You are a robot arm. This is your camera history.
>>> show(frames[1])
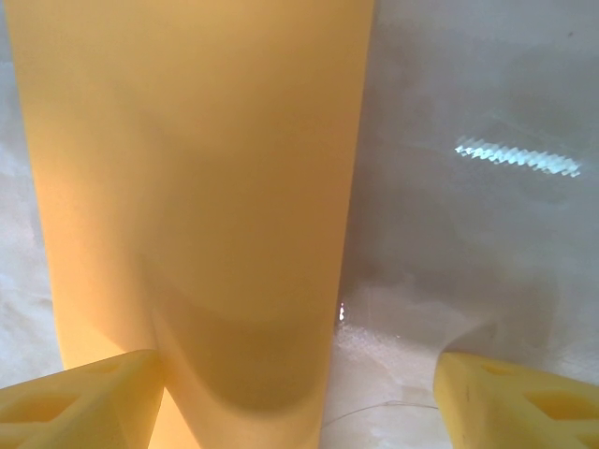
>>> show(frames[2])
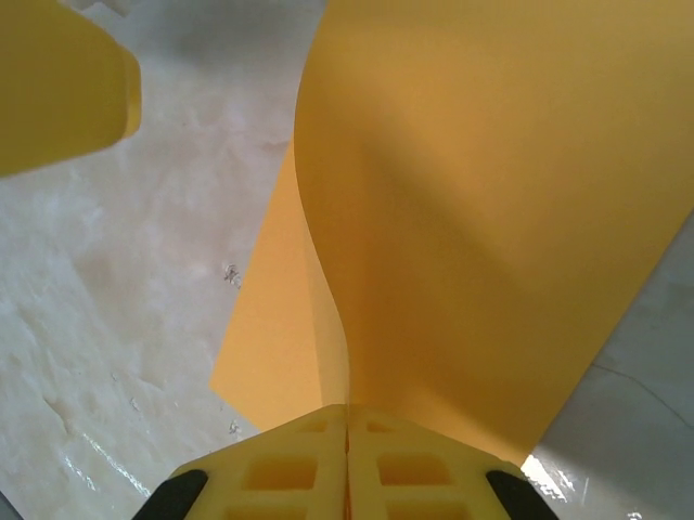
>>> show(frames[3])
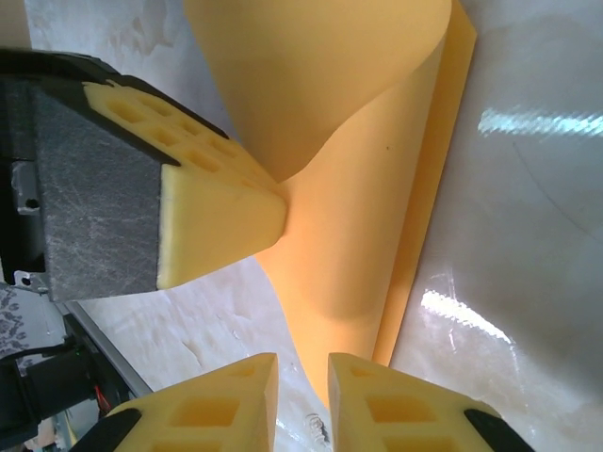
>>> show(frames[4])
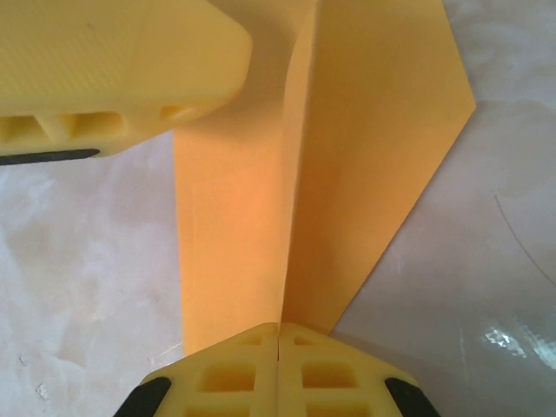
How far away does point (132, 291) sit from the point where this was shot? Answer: 117 mm.
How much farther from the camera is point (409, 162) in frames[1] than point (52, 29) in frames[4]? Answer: 29 mm.
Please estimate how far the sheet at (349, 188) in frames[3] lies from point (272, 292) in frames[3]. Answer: 83 mm.
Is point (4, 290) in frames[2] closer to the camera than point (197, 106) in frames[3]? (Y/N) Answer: N.
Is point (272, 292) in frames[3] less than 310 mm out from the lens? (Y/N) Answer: Y.
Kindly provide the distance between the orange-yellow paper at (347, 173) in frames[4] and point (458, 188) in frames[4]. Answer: 29 mm.
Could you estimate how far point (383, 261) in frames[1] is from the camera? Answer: 84 mm.
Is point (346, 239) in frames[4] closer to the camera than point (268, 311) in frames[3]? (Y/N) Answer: Y.
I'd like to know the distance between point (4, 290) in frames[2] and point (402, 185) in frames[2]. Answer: 222 mm.
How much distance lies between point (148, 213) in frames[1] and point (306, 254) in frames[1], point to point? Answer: 40 mm.
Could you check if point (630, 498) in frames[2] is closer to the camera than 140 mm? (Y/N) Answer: Y.
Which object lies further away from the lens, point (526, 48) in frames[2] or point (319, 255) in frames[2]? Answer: Point (319, 255) in frames[2].
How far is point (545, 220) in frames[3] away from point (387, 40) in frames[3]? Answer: 63 mm.
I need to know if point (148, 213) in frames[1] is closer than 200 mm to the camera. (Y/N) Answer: Y.
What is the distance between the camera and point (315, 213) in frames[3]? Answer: 105 mm.
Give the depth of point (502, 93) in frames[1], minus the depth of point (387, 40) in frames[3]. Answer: -34 mm.
